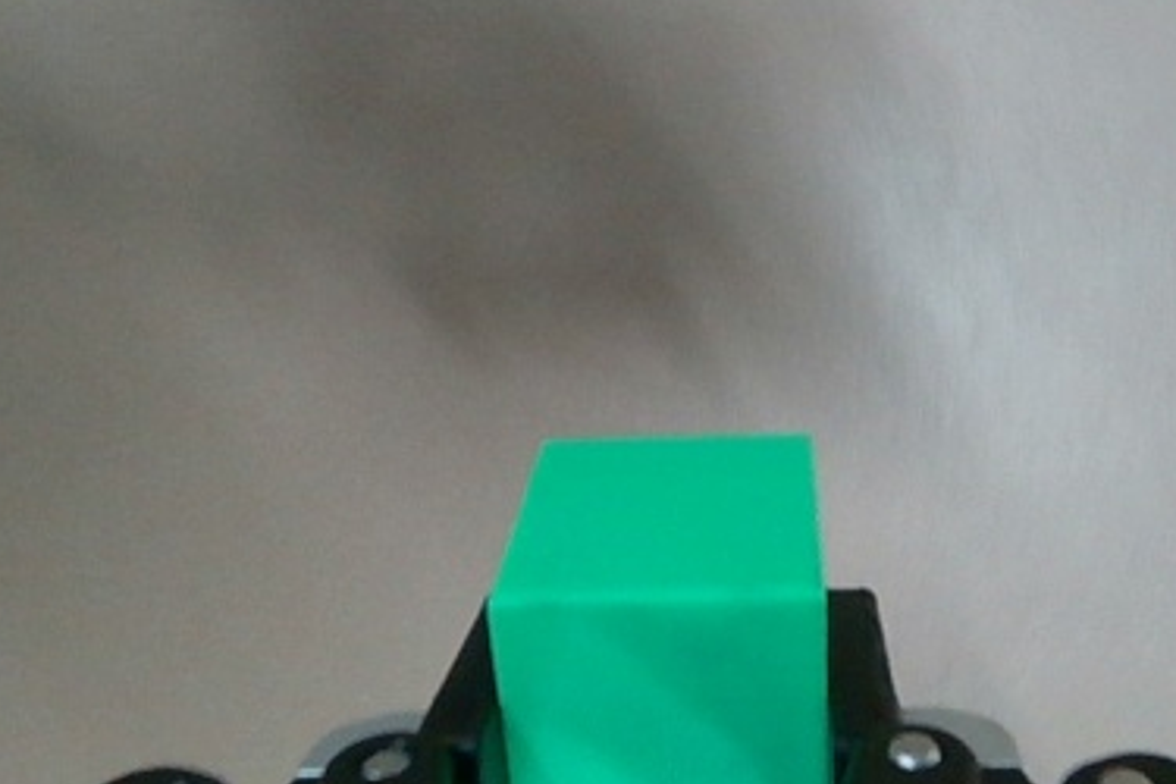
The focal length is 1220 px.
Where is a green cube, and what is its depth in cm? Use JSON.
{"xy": [660, 613], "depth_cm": 12.1}
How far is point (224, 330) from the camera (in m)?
0.244
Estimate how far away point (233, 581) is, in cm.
25.1
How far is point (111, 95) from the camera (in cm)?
23.8
